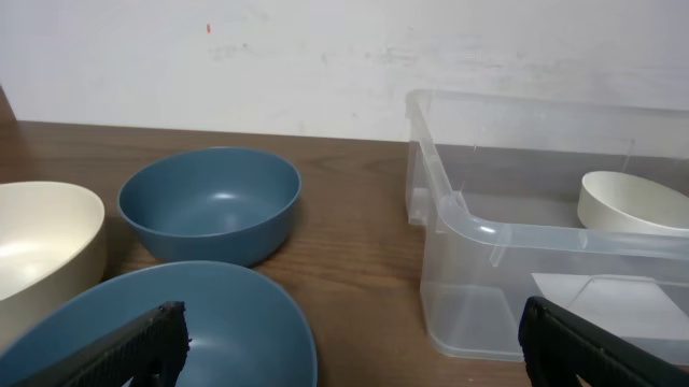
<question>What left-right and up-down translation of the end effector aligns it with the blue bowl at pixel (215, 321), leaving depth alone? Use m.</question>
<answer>0.098m to the left / 0.130m down</answer>
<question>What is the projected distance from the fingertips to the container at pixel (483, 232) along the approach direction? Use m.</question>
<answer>0.090m</answer>
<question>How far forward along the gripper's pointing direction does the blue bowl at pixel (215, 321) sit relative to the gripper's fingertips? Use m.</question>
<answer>0.122m</answer>
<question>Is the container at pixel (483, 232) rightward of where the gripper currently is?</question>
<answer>yes</answer>
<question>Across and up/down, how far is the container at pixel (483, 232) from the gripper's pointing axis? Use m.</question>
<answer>0.075m to the right / 0.030m down</answer>
